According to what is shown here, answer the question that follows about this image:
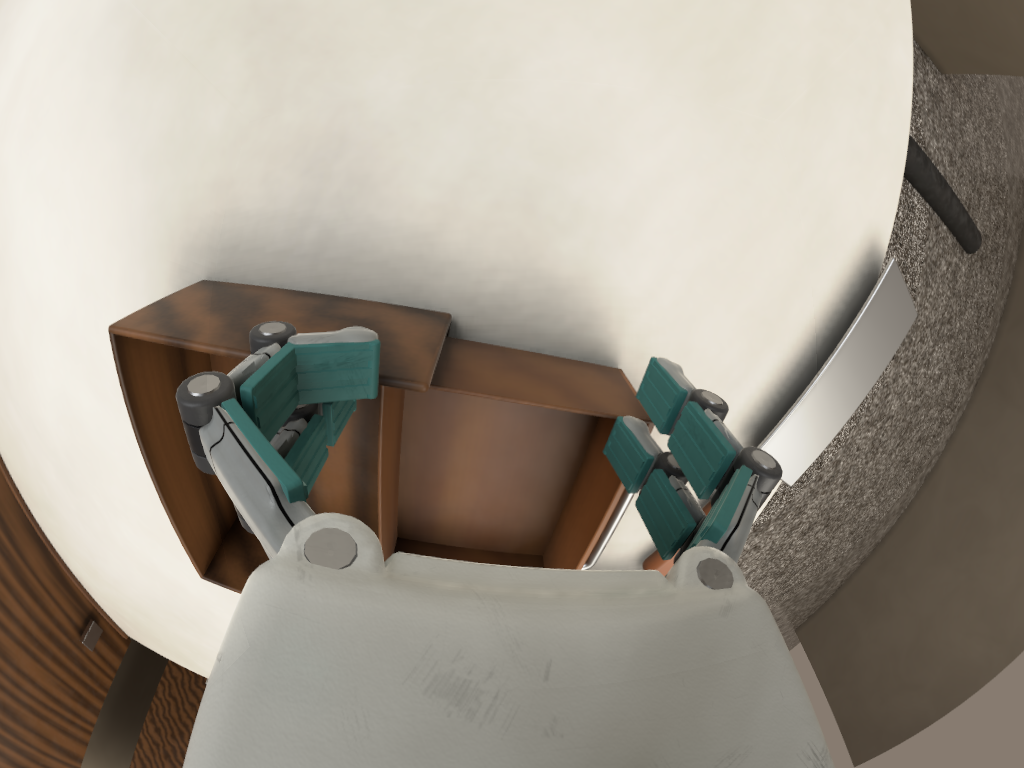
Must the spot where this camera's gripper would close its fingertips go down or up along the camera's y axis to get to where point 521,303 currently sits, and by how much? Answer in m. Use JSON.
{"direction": "up", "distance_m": 0.042}

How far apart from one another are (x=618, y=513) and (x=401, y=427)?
0.447 ft

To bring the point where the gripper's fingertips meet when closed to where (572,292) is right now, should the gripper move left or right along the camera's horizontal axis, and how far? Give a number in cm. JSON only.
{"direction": "right", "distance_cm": 3.6}

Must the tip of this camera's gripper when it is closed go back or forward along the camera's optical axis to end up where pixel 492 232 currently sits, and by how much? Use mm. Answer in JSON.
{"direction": "forward", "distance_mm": 29}

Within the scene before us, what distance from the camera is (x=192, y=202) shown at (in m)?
0.153

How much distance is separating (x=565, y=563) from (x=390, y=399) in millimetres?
152

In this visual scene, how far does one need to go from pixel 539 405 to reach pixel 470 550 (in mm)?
169

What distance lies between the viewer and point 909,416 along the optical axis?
1190mm

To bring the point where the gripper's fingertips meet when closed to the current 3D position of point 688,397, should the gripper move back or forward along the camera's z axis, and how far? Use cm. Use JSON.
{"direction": "back", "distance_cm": 2.1}

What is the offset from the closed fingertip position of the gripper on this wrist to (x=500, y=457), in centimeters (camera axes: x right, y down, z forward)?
(-0.2, 4.4, 8.4)

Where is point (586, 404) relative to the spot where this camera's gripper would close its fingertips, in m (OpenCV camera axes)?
(0.036, 0.008, 0.014)

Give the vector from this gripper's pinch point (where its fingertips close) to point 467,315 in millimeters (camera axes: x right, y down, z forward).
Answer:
(-18, -36, 48)

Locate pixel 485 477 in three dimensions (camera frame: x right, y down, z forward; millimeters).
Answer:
(-17, 59, 240)

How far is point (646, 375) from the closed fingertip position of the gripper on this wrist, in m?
0.059

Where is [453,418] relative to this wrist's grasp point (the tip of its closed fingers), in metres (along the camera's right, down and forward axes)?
(-0.029, 0.019, 0.070)

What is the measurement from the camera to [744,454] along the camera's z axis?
95 mm

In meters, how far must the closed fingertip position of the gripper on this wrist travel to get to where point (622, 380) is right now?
0.077

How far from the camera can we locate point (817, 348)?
0.698 feet

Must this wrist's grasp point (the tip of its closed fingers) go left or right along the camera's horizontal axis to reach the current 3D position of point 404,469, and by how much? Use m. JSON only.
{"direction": "left", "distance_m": 0.063}

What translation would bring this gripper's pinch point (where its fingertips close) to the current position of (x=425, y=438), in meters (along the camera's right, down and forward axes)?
(-0.046, 0.031, 0.076)
